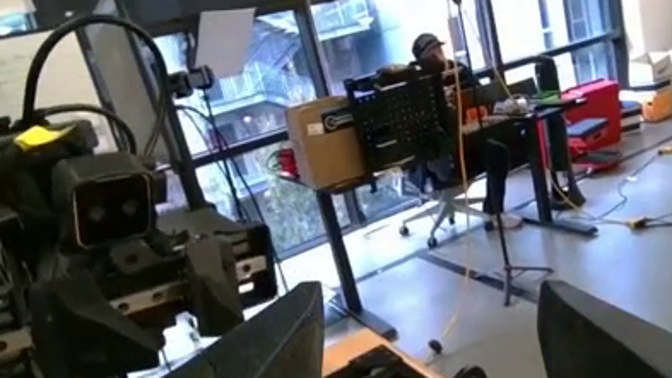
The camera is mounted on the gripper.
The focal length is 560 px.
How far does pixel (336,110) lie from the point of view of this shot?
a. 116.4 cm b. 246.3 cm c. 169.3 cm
b. 246.3 cm
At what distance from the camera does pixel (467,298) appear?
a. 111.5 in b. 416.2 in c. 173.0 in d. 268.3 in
a. 111.5 in
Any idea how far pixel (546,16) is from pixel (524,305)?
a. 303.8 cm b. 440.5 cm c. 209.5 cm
a. 303.8 cm
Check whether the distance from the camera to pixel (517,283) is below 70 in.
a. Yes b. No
b. No
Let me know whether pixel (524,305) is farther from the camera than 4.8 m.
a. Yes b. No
b. No
